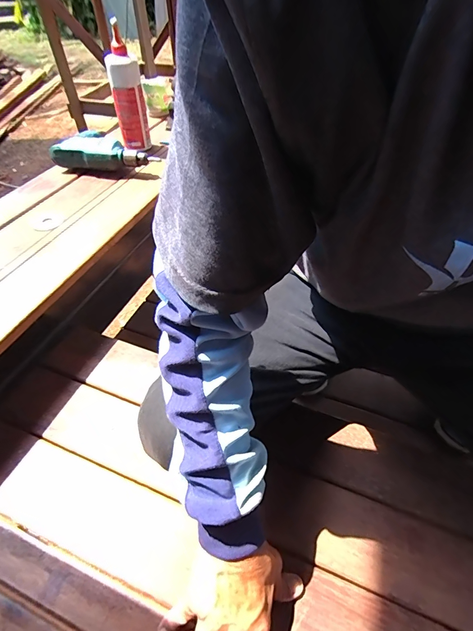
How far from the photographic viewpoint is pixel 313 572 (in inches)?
14.56

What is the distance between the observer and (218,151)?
0.531ft

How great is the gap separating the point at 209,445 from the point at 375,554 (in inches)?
10.44

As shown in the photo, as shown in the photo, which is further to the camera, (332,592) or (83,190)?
(83,190)

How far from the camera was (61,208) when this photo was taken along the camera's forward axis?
64.8 cm

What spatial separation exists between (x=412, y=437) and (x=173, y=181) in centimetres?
55.0

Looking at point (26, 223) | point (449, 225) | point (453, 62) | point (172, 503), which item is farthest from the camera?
point (26, 223)

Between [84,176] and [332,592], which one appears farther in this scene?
[84,176]

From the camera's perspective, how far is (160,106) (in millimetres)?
976

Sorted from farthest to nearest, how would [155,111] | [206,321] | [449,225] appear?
[155,111] → [206,321] → [449,225]

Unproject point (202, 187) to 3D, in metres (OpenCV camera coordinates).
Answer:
(-0.018, -0.068, 0.178)

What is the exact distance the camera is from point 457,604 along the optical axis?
352 mm

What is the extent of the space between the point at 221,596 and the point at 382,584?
18.7 cm

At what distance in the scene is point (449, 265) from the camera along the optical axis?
0.580ft

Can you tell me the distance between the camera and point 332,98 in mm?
134

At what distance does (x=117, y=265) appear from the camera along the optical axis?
2.224 ft

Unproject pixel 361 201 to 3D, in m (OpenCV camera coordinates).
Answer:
(0.063, -0.058, 0.171)

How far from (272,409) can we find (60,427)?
1.008ft

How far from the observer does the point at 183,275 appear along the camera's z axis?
21.6cm

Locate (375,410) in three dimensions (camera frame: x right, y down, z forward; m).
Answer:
(0.247, 0.170, 0.602)

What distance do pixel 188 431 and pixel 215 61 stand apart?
0.792 ft

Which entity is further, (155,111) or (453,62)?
(155,111)

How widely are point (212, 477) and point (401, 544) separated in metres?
0.264
